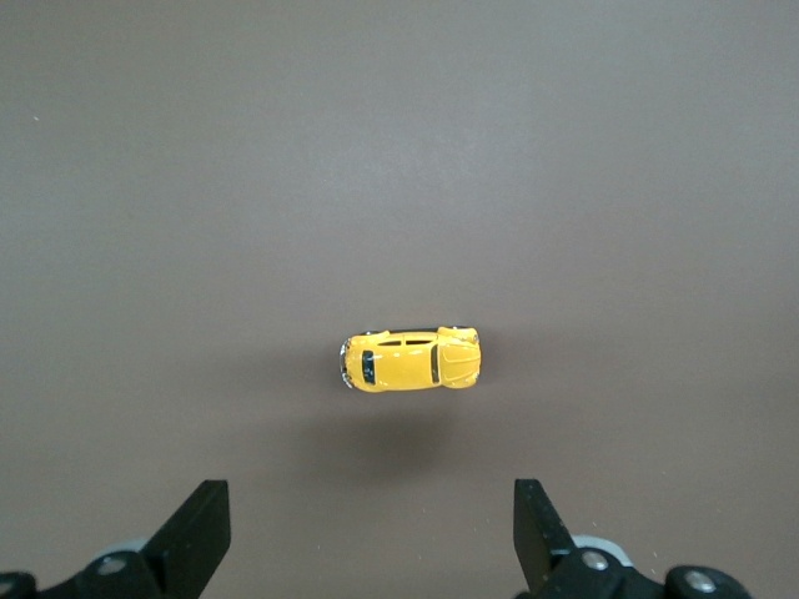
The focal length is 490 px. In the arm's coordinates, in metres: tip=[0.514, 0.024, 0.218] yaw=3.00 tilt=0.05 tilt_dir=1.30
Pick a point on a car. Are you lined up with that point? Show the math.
Car: at (410, 361)
Where the gripper would land: (391, 351)
Gap right in the picture ~ 0.013 m
Gap up in the picture ~ -0.007 m
Picture right, in the arm's axes = (cos(yaw), sin(yaw)) = (cos(3.00), sin(3.00)) = (-0.990, 0.141)
Picture up, in the arm's axes = (-sin(yaw), cos(yaw)) = (-0.141, -0.990)
Move = gap right * picture right + gap up * picture up = 0.013 * (-0.990, 0.141) + (-0.007) * (-0.141, -0.990) = (-0.012, 0.009) m
New position = tip + move = (0.514, 0.024) + (-0.012, 0.009) = (0.502, 0.033) m
Distance to move = sqrt((-0.012)**2 + 0.009**2) = 0.015 m
Lined up (within 0.02 m)? 0.015 < 0.02, so yes
